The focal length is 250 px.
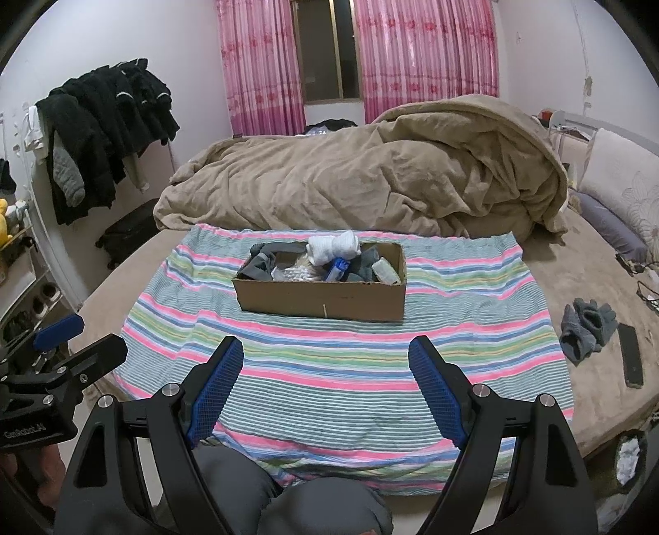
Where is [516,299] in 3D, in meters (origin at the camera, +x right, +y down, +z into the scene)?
(0.339, 0.054, 0.358)

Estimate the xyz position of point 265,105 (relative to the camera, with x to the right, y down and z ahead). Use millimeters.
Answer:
(-683, -1865, 2388)

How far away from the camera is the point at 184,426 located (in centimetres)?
6.0

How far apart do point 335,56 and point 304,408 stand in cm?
313.1

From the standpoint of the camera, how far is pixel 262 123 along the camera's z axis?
252.0cm

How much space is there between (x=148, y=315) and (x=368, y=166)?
55.0 centimetres

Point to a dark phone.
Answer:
(632, 356)

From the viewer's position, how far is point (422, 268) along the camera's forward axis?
44.8 cm

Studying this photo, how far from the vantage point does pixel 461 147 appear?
45.9 centimetres

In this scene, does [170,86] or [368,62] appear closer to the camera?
[170,86]

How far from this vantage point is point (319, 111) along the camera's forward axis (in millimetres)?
2480

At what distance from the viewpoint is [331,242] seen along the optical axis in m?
0.393

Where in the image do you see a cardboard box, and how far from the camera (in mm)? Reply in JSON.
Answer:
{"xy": [321, 298], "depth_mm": 346}

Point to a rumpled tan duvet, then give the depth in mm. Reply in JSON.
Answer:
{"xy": [371, 177], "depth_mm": 521}

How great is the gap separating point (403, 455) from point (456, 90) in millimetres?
3007

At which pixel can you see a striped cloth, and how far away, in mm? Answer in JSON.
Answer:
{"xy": [330, 362], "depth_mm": 309}

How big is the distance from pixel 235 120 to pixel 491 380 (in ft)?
10.732

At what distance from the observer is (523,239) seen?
557 millimetres

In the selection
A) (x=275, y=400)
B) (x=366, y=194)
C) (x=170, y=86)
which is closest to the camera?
(x=275, y=400)

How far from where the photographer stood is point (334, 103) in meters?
2.413

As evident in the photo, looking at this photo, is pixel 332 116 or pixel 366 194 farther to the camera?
pixel 332 116
